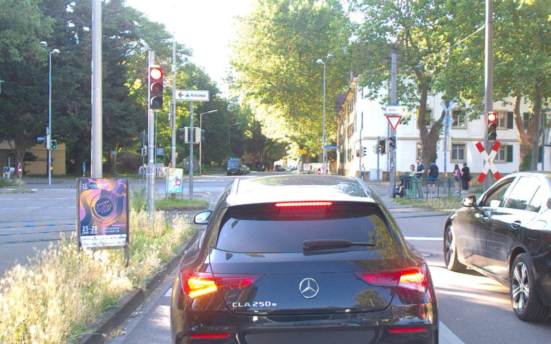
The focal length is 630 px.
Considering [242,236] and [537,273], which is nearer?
[242,236]

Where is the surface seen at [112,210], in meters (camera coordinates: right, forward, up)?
(-2.13, 8.38, -0.48)

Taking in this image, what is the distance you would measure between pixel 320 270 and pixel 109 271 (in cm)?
459

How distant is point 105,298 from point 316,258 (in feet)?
11.0

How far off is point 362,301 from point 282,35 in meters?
61.2

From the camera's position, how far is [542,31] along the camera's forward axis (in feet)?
131

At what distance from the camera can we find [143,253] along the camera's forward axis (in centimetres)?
909

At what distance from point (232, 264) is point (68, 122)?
5455 cm

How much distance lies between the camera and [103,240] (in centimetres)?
822

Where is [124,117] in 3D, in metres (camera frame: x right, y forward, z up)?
(-15.22, 64.19, 5.28)

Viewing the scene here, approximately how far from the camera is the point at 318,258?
3.66m

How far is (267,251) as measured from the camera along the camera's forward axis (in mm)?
3715

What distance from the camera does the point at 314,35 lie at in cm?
6175

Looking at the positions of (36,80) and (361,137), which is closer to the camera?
(36,80)

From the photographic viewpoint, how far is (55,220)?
18275mm

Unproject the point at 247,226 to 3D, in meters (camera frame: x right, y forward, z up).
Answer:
(-0.18, 3.96, -0.32)

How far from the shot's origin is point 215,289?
371 cm

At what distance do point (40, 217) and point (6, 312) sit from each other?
46.7ft

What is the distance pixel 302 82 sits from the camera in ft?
206

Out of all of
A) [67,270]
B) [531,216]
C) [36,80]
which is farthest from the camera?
[36,80]

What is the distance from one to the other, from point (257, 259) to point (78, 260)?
5019 mm

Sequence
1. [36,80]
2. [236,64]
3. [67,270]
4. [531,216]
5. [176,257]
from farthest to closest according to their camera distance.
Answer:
[236,64]
[36,80]
[176,257]
[67,270]
[531,216]
